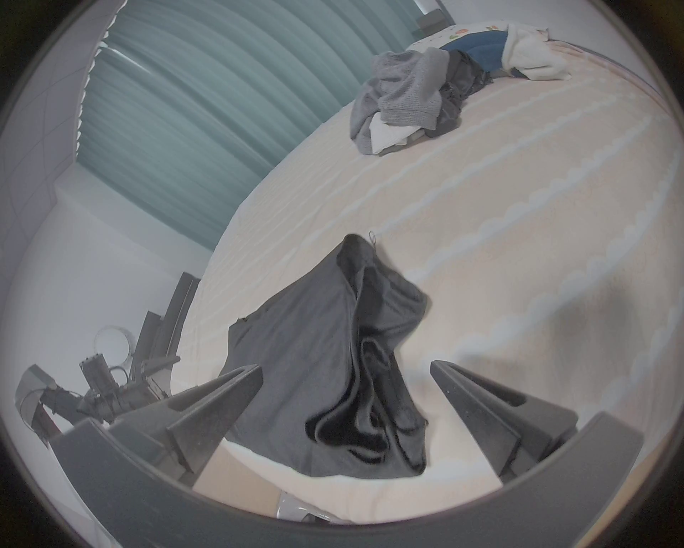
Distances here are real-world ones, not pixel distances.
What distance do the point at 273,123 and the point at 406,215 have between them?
1.571m

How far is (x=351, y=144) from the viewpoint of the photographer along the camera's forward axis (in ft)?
1.338

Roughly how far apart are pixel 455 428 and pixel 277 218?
527 mm

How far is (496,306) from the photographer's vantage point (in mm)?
103

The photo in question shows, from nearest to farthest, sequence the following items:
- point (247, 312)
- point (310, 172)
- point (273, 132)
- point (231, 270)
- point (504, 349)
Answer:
point (504, 349), point (247, 312), point (310, 172), point (231, 270), point (273, 132)

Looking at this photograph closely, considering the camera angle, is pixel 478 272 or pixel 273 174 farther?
pixel 273 174

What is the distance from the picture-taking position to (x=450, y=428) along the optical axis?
0.086m

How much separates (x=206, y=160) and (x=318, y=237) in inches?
72.63

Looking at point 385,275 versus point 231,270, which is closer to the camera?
point 385,275

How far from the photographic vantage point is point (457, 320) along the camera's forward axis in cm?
11.7

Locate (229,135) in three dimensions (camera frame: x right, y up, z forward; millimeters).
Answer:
(-933, 1145, 1152)

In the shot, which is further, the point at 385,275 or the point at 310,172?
the point at 310,172

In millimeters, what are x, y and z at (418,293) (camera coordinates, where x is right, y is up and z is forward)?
(61, -15, 142)

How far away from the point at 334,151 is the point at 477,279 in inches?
19.79

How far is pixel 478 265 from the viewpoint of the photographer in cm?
12.3

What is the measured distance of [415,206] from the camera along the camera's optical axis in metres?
0.190

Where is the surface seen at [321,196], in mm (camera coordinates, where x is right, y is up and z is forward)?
(-41, 158, 356)

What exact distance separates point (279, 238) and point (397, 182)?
0.276 meters

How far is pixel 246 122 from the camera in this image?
3.580ft

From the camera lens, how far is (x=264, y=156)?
135.3cm

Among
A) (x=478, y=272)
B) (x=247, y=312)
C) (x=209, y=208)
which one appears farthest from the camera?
(x=209, y=208)

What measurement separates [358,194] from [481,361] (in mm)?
262

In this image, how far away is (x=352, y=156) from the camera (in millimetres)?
365
